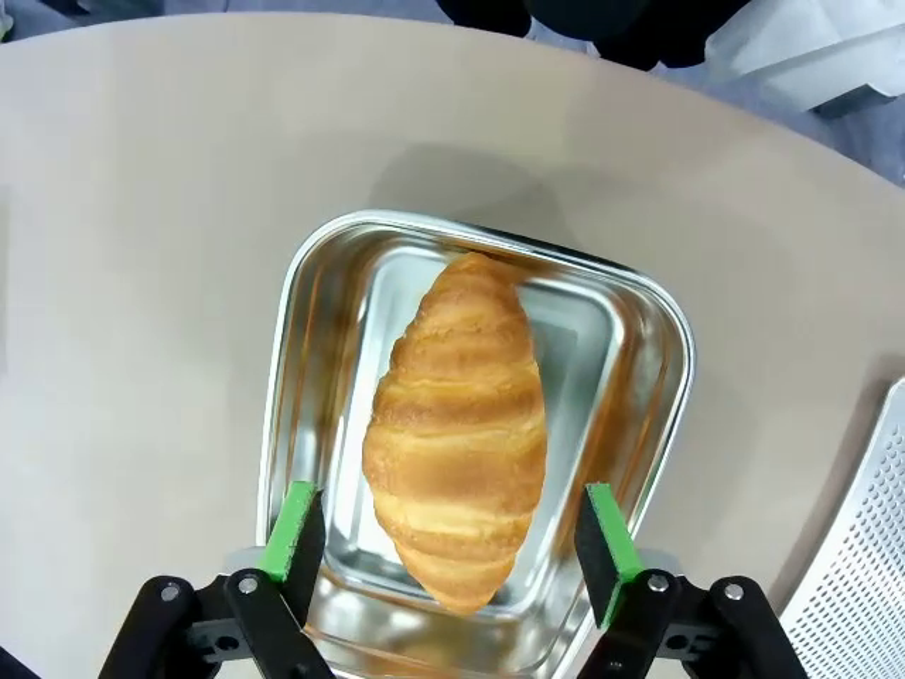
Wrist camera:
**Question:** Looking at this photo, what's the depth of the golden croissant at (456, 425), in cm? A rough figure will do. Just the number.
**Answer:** 17

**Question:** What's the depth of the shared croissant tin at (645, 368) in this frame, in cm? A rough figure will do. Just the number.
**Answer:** 17

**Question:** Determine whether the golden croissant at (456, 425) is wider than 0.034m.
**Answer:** yes

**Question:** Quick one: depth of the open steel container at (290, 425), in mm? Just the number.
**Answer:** 174

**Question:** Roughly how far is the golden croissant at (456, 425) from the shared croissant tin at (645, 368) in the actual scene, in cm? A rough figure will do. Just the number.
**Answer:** 7

